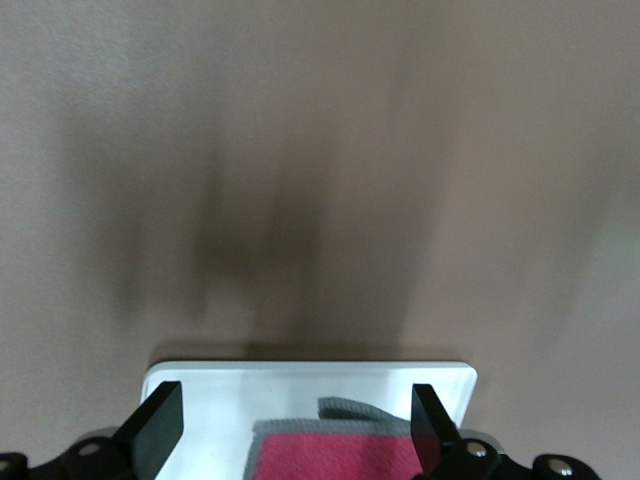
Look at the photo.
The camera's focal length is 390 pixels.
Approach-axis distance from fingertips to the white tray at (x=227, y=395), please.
6.8 centimetres
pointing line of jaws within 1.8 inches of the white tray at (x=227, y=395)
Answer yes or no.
no
